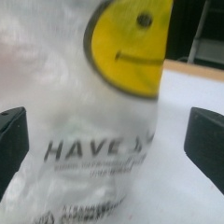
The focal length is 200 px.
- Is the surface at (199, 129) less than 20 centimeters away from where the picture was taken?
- yes
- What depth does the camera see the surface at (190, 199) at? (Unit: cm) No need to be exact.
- 19 centimeters
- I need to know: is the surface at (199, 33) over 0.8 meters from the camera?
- yes
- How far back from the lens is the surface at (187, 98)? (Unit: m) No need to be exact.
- 0.32 meters
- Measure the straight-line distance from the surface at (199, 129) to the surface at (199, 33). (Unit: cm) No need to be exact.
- 163 centimeters
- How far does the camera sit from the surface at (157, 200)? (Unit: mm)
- 190 millimeters
